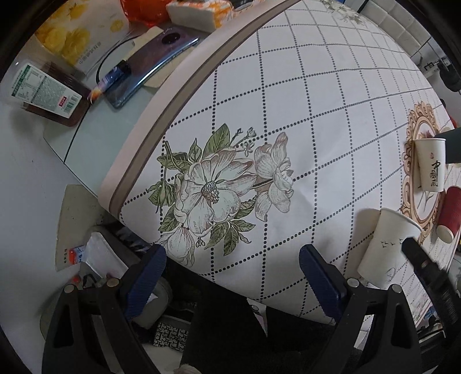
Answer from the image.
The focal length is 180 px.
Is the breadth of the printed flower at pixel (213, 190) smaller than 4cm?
no
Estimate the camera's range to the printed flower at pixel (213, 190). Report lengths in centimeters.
18.3cm
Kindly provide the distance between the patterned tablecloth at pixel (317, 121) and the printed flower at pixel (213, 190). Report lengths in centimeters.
14.6cm
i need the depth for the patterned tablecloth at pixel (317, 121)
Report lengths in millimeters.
179mm
